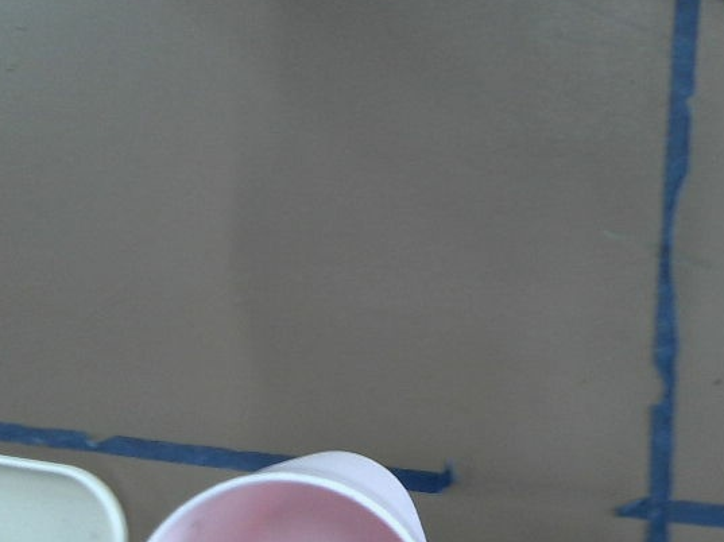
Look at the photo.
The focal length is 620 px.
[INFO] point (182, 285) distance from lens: 12.1 inches
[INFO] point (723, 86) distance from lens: 10.4 inches
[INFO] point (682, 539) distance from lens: 10.3 inches
